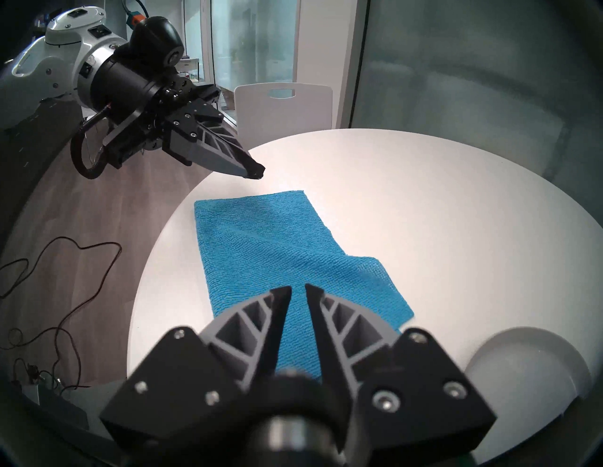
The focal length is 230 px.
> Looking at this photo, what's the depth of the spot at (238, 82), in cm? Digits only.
264.7
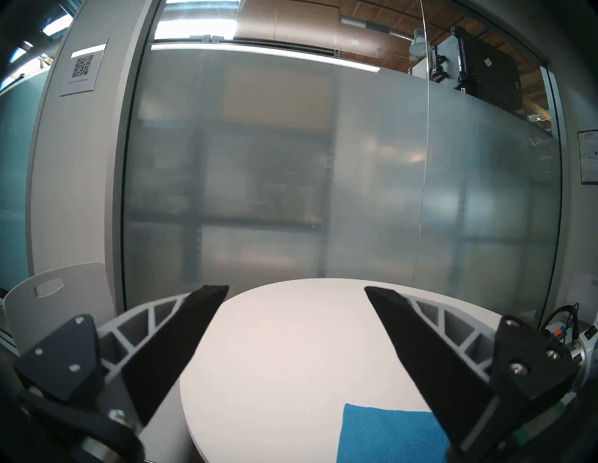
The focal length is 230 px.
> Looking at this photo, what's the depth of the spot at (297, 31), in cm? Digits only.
142.3
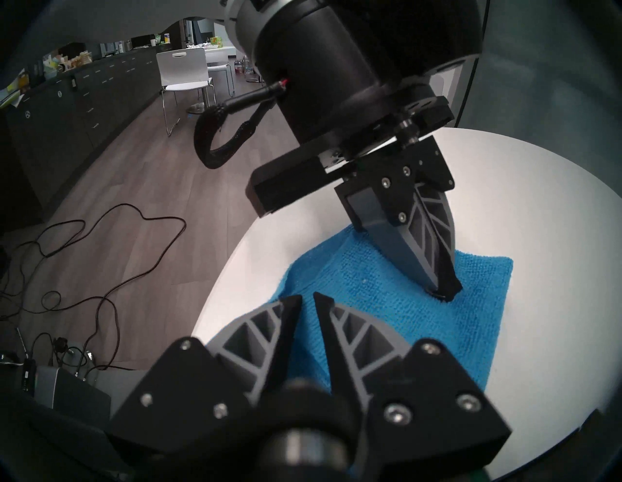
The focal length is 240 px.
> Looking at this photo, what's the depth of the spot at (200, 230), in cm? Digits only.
129.8
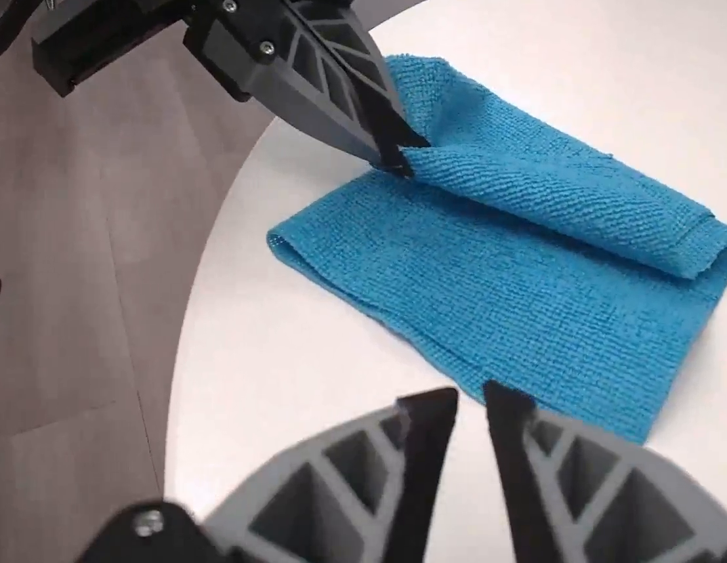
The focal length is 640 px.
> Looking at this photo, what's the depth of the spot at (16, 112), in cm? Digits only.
190.9
